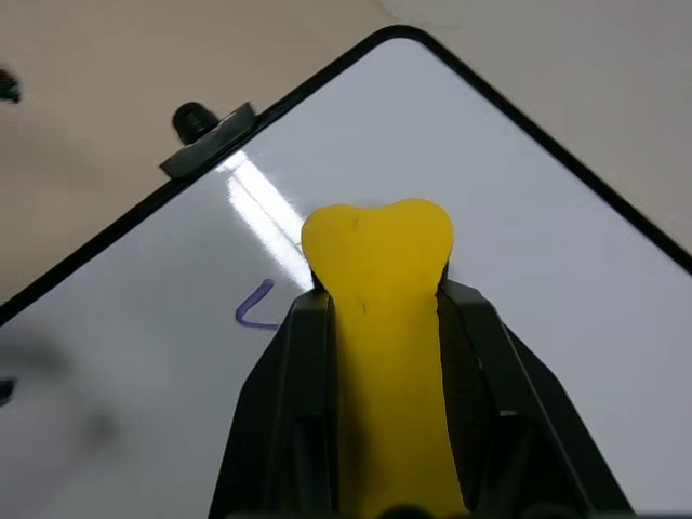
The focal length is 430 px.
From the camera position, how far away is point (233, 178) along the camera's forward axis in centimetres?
12.0

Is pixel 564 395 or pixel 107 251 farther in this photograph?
pixel 107 251

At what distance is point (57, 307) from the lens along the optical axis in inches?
4.24

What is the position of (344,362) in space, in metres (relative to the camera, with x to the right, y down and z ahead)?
(0.001, 0.022, 0.091)

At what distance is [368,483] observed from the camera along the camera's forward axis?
0.285 feet

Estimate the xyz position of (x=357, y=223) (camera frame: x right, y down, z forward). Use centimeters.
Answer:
(0.4, -0.8, 10.1)

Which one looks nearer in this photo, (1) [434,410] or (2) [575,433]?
(2) [575,433]

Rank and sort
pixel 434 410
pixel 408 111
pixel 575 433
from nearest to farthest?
pixel 575 433 → pixel 434 410 → pixel 408 111

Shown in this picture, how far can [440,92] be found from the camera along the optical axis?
12.6cm

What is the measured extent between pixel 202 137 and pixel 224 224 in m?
0.025

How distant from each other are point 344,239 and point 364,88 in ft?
0.177

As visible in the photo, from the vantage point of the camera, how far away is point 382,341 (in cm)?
9.2

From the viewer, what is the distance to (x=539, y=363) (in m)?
0.071

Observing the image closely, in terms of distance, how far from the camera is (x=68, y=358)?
10.5cm

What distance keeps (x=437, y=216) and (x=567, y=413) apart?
5.2 cm

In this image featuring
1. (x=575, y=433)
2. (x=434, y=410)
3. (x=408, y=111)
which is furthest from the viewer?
(x=408, y=111)

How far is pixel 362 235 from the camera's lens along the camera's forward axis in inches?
3.94

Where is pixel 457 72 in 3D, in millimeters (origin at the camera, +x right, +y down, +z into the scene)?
(35, -56, 128)

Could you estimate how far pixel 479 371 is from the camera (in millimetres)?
67

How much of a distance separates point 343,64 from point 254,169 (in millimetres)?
43

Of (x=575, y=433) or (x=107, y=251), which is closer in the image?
(x=575, y=433)

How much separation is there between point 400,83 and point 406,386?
8.8cm

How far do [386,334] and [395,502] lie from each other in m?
0.033
